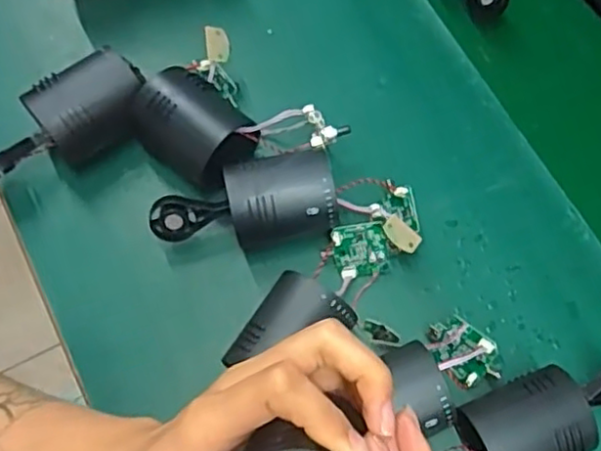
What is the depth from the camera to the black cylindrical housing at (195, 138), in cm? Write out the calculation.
Edge pixels: (148, 77), (241, 162)
True size across the view ≈ 8.4 cm
Size in pixels = √((241 - 148)² + (162 - 77)²) = 126 px
Focal length ≈ 660 px
Distance from the camera = focal length · true size / size in pixels = 660 · 8.4 / 126 = 44.0 cm
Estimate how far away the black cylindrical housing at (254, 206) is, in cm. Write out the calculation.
Edge pixels: (154, 234), (333, 180)
True size across the view ≈ 12.0 cm
Size in pixels = √((333 - 154)² + (234 - 180)²) = 187 px
Distance from the camera = focal length · true size / size in pixels = 660 · 12.0 / 187 = 42.4 cm
